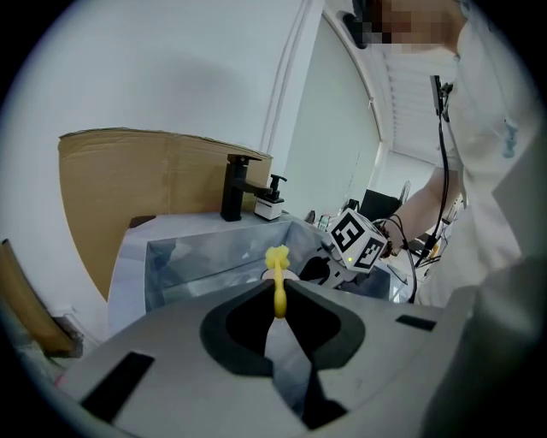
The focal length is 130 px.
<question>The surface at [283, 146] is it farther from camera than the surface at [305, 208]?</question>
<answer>No</answer>
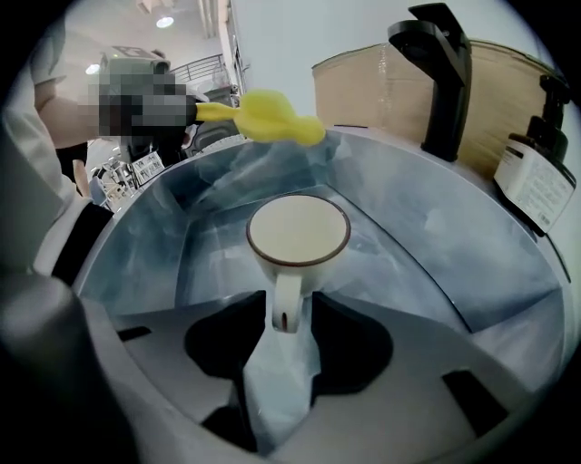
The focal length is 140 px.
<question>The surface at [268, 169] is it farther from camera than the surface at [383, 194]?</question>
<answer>Yes</answer>
